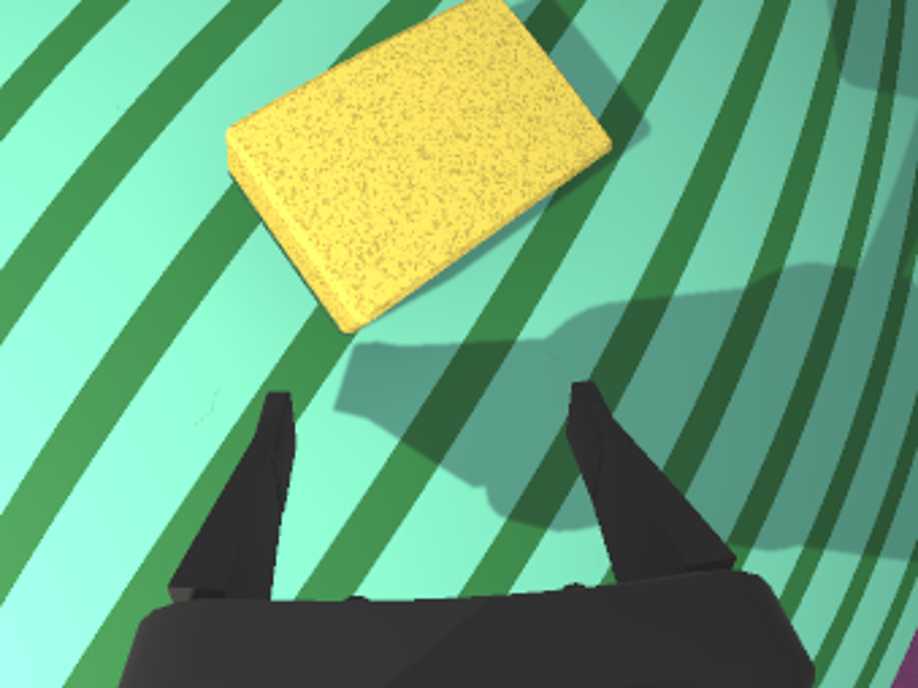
The sponge: does the gripper go up or down in its camera picture to point straight at it?
=> up
How far should I advance the hand so its fingertips are level with point (505, 258), in cm? Leave out the unit.
=> 6.5
Relative to the gripper's current aim, how far over and up or down is point (572, 559), in cm? Leave out the unit. Count right and down as positive.
=> [5.4, 7.2]
If we only count the gripper's forward direction, how far is the sponge from the fingertips, in cm? Leave out the unit.
=> 4.0
You're trying to reach point (505, 258). Move left or right?
=> right
What up/down adjustment of the end effector, in its own frame, centers it on point (505, 258), in cm? Leave out the unit. Count down as positive.
=> -2.2
Please report the left/right offset of the sponge from the gripper. Use cm. Leave out the unit. Positive means right.
=> -0.5
